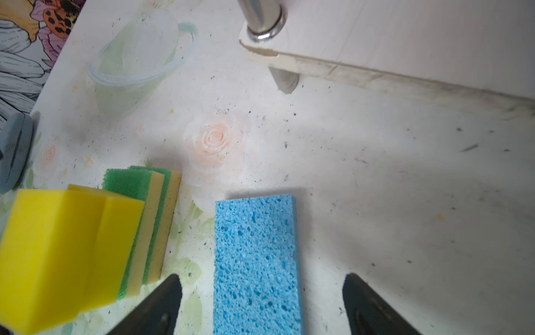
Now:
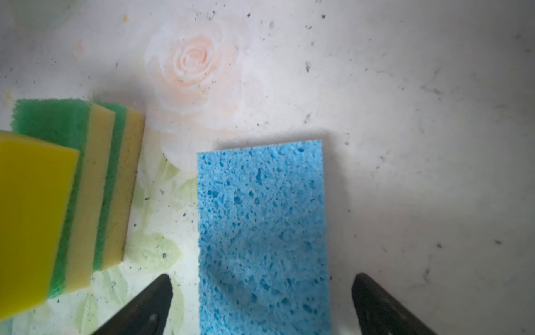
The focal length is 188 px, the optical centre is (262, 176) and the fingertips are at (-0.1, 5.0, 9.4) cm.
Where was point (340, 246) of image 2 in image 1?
[309, 265]
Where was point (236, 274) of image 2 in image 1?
[238, 285]
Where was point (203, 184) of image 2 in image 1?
[218, 222]
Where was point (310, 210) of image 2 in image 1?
[285, 239]
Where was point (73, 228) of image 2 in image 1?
[134, 252]
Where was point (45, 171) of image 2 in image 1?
[127, 215]
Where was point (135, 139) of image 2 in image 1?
[174, 190]
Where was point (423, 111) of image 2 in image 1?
[357, 174]
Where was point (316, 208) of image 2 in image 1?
[288, 238]
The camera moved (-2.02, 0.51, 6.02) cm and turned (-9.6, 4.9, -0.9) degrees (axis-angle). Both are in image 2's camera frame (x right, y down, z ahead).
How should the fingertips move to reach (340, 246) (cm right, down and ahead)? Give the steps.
Match in image 1: (309, 265)
Lens distortion: small
With the camera's turn undone = (309, 265) rotated by (9.6, -4.9, 0.9) degrees = (289, 228)
Disparity in x = 289 - 340 = -51 px
Pixels from centre = 289 - 262 = 27 px
Depth = (focal length * move right - pixels from centre * move ahead) / disparity = (188 * (-2.02) - 27 * 6.02) / (-51) = (-379.76 - 162.54) / (-51) = -542.3 / (-51) = 10.6 cm
Right of the camera ≈ 4.4 cm
Down from the camera ≈ 3.6 cm
Offset = (right, down, depth) - fingertips = (4.4, 3.6, 10.6) - (-0.1, 5.0, 9.4) = (4.5, -1.4, 1.2) cm
Between the fingers? no
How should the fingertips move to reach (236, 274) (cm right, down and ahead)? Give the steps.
Match in image 1: (238, 285)
Lens distortion: small, but non-square pixels can throw off triangulation
Depth ≈ 10.8 cm
Right of the camera ≈ -1.5 cm
Down from the camera ≈ 5.2 cm
Offset = (right, down, depth) - fingertips = (-1.5, 5.2, 10.8) - (-0.1, 5.0, 9.4) = (-1.4, 0.2, 1.4) cm
Between the fingers? maybe
